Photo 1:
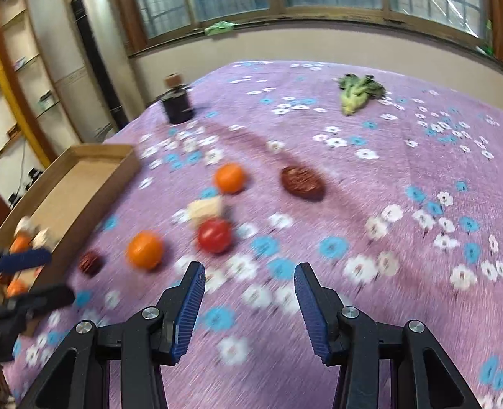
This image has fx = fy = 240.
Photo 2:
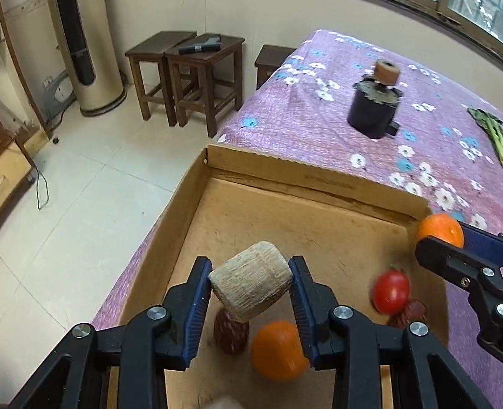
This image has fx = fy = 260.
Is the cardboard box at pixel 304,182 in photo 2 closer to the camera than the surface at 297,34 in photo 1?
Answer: yes
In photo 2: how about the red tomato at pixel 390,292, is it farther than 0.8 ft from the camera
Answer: no
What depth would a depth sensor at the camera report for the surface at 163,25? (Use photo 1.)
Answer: 5.0 ft
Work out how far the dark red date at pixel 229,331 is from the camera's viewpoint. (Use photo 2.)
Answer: 0.4 ft
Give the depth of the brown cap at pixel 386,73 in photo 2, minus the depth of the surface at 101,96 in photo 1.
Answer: -4.2 ft
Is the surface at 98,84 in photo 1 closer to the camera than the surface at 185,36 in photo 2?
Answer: no
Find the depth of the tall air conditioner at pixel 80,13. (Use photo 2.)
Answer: 3.0 ft
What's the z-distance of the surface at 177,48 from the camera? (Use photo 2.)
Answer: 3.5 ft
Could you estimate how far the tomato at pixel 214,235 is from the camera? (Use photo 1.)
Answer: 0.6 ft
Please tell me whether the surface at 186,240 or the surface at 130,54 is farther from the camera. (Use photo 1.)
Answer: the surface at 130,54
